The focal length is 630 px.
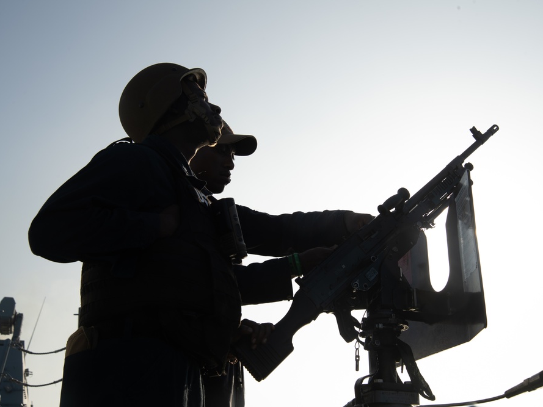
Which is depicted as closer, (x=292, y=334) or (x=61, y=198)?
(x=61, y=198)

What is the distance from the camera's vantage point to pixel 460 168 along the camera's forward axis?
5065mm

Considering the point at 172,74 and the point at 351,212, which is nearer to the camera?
the point at 172,74

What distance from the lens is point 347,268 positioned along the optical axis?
4533 millimetres

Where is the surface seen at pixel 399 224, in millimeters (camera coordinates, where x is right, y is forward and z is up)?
(968, 4728, -161)

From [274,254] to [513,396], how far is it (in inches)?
80.1

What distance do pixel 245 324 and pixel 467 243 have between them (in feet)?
5.25

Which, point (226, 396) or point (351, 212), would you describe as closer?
point (226, 396)

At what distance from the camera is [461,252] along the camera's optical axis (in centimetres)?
436

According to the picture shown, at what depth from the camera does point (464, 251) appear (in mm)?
4302

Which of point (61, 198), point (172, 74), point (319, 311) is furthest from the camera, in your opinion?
point (319, 311)

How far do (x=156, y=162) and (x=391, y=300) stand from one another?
191 centimetres

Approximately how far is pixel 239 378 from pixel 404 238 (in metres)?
1.56

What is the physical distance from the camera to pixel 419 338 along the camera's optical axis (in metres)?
4.60

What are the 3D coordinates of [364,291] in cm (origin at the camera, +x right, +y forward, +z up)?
(65, 441, -62)

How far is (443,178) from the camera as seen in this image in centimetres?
501

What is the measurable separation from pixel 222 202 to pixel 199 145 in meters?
0.55

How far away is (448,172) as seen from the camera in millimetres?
5039

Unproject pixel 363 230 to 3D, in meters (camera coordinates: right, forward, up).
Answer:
(0.68, 4.65, -0.20)

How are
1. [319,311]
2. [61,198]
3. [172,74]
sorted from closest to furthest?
[61,198] → [172,74] → [319,311]

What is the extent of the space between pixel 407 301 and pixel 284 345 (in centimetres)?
89

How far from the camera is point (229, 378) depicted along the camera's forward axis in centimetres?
402

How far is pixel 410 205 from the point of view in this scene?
4832mm
